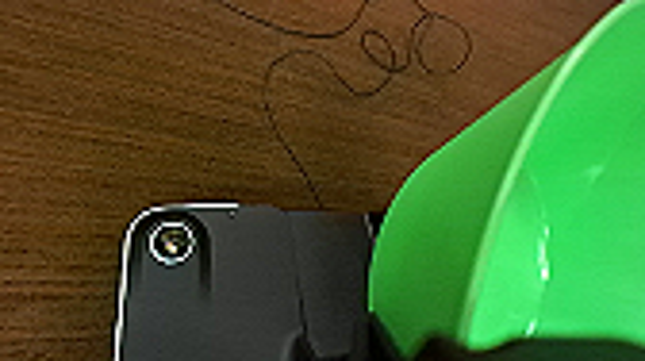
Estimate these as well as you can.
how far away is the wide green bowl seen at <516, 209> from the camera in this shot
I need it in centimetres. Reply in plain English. It's about 17.7 cm away.
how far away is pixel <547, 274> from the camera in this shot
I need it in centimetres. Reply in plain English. It's about 18.4 cm away.
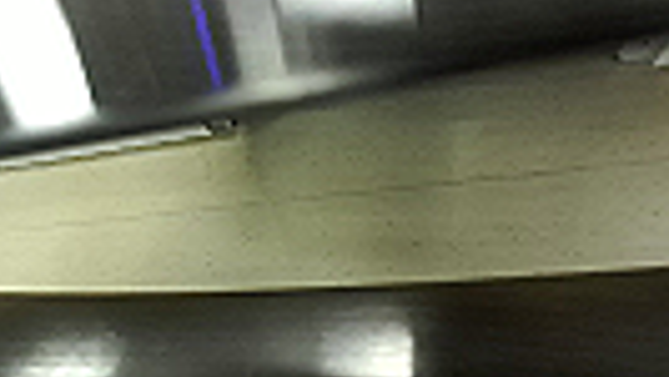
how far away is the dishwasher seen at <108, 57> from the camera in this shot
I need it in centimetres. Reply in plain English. It's about 13.9 cm away.
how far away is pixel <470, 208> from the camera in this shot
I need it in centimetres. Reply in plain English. It's about 71.4 cm away.
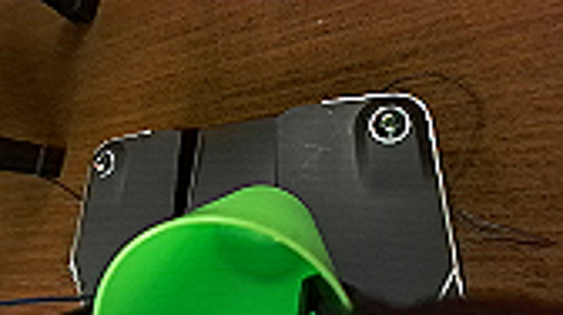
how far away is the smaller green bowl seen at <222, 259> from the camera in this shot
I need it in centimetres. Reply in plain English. It's about 17.5 cm away.
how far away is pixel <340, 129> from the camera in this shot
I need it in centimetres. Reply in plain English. It's about 46.4 cm away.
